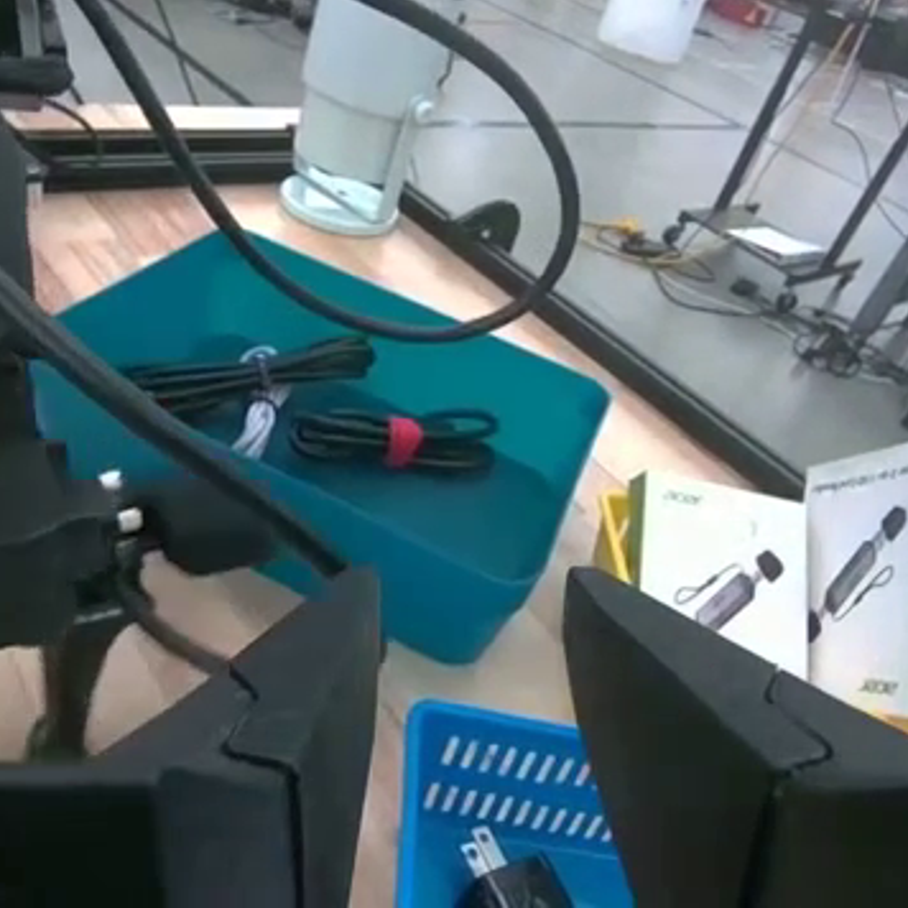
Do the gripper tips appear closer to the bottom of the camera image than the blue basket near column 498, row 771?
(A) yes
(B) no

(B)

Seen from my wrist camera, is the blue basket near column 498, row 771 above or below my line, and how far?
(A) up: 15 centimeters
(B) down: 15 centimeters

(B)

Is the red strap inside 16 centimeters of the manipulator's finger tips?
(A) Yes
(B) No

(B)

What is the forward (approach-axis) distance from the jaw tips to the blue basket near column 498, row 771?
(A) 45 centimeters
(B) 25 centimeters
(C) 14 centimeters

(C)

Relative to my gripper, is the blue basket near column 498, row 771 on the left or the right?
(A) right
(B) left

(A)

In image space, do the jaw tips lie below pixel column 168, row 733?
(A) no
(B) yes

(A)

